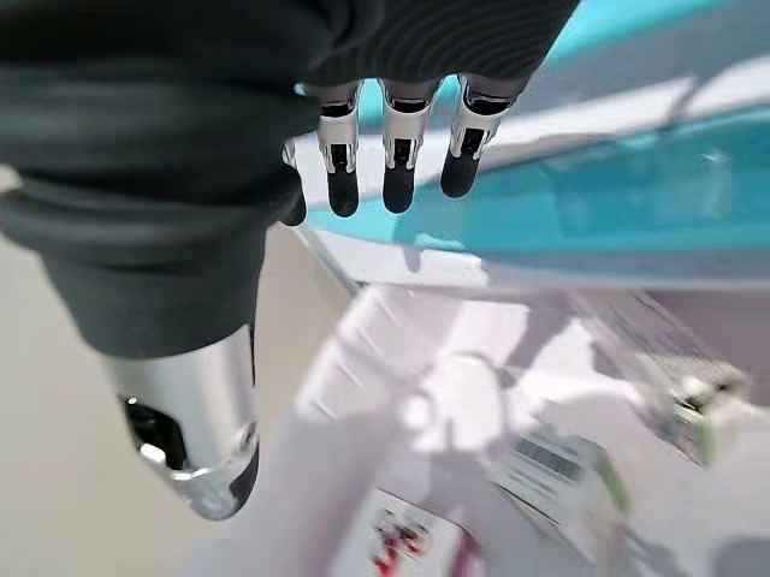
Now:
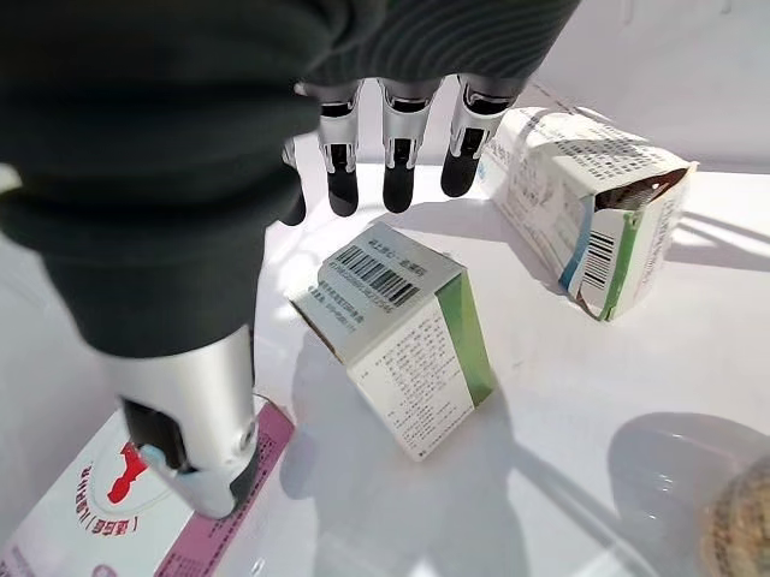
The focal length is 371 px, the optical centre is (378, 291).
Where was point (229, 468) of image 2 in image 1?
on the gripper
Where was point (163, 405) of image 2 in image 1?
on the gripper
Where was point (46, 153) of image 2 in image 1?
on the gripper
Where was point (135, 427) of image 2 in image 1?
on the gripper
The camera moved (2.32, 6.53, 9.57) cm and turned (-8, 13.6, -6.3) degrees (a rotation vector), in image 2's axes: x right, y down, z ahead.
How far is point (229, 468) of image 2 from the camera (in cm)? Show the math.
Same point in image 1: it moves with the camera, so can't triangulate
Depth by eye ≈ 7.3 cm
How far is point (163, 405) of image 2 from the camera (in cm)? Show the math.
Same point in image 1: it moves with the camera, so can't triangulate
Depth by eye ≈ 6.1 cm
